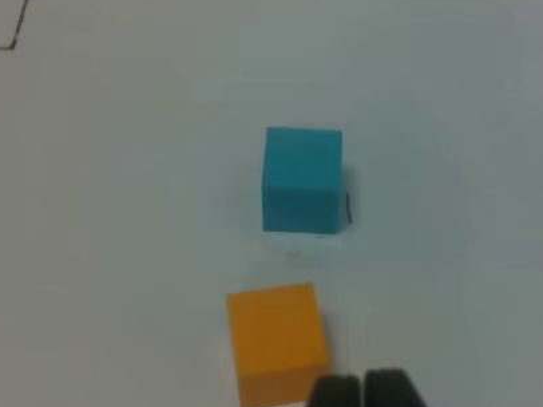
Please compute the straight-line distance between the spot at x=424, y=242 and the spot at x=266, y=197. [metres]
0.09

Camera distance of the spot at x=446, y=309, in metres?
0.41

camera to the spot at x=429, y=202 distance pls
[metres]
0.46

In this picture, how far from the camera is the spot at x=424, y=242, in metres?
0.44

From the viewpoint of this shot, is the spot at x=266, y=197 under 0.8 meters away? Reply YES or NO.
YES

